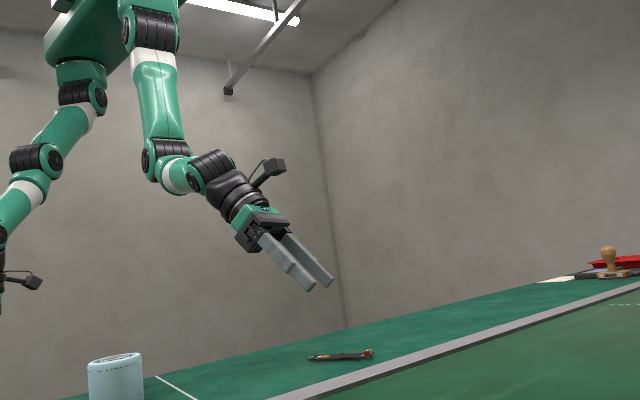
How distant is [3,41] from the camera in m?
2.81

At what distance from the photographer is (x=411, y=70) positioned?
3.05 m

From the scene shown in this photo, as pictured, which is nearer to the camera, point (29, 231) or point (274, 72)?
point (29, 231)

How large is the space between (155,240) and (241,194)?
8.776 feet

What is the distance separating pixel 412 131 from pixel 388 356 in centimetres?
267.5

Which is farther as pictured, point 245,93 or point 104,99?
point 245,93

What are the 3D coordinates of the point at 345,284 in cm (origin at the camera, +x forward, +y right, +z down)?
(378.5, 22.5, 74.5)

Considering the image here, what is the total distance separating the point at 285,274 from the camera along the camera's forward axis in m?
3.55

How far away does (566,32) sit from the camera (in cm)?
215.6

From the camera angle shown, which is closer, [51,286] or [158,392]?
[158,392]

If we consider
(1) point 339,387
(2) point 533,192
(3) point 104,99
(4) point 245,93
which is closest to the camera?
(1) point 339,387

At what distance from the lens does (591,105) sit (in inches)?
81.49

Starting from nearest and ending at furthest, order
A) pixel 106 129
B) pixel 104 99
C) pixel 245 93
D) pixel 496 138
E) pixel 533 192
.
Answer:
1. pixel 104 99
2. pixel 533 192
3. pixel 496 138
4. pixel 106 129
5. pixel 245 93

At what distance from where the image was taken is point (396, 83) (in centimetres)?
317.5

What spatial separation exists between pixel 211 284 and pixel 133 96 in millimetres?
1513

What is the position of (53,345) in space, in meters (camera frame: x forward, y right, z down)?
(2.615, -1.623, 0.886)

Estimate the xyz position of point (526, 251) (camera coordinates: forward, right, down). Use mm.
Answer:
(2369, 1139, 284)

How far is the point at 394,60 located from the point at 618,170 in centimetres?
171.3

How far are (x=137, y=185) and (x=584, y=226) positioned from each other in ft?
9.14

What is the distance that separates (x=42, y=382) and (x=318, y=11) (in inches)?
118.28

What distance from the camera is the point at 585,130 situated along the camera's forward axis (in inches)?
82.52

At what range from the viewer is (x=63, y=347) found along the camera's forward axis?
264.0 cm

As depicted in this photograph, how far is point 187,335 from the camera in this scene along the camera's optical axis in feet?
9.98
